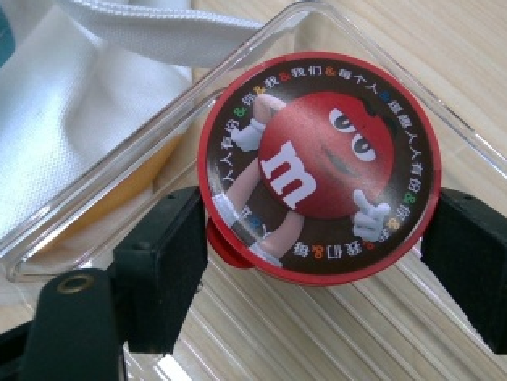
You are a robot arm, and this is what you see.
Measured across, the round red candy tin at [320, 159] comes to 2.1 in.
